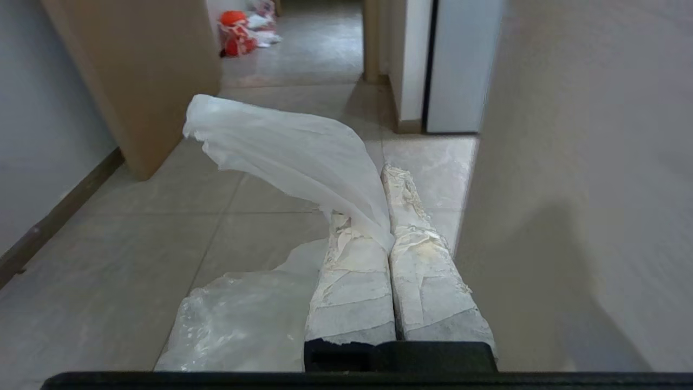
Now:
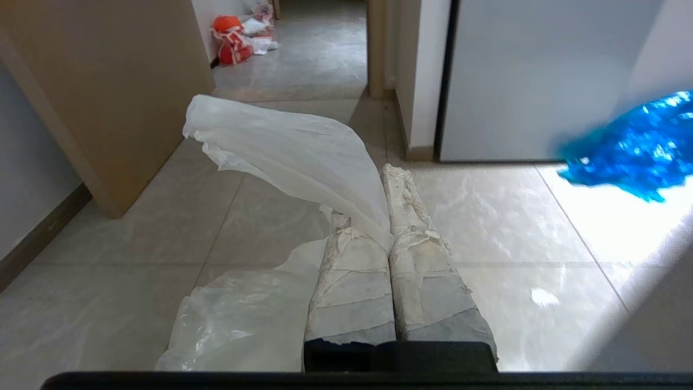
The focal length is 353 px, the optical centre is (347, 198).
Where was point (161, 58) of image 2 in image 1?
[179, 44]
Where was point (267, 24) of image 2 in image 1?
[269, 19]
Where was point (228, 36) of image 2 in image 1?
[234, 29]
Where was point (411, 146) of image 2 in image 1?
[401, 120]
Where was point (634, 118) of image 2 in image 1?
hidden
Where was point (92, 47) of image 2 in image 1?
[126, 29]
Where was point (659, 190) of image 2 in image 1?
hidden
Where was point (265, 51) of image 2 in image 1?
[268, 43]
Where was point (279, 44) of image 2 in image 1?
[280, 37]
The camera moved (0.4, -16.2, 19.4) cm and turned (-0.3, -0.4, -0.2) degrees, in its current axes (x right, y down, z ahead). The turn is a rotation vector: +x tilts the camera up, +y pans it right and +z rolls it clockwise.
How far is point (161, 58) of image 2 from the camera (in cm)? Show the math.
In image 1: (179, 44)
Lens distortion: small
With the camera's turn undone = (179, 44) rotated by (0.3, 0.4, 0.2) degrees = (182, 42)
Shift in x = 182 − 161 = 21 px
Pixels from centre = 182 − 347 = -165 px
Depth = (focal length × move right − pixels from centre × move ahead) / shift = (353 × 0.4 − (-165) × 19.4) / 21 = (141.2 − (-3201)) / 21 = 3342.2 / 21 = 159.2 cm
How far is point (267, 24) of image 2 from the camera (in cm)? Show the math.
In image 1: (269, 19)
Lens distortion: small
With the camera's turn undone = (269, 19) rotated by (0.3, 0.4, 0.2) degrees = (272, 17)
Shift in y = 17 − 24 = -7 px, too small to triangulate
Estimated depth ≈ 301.3 cm
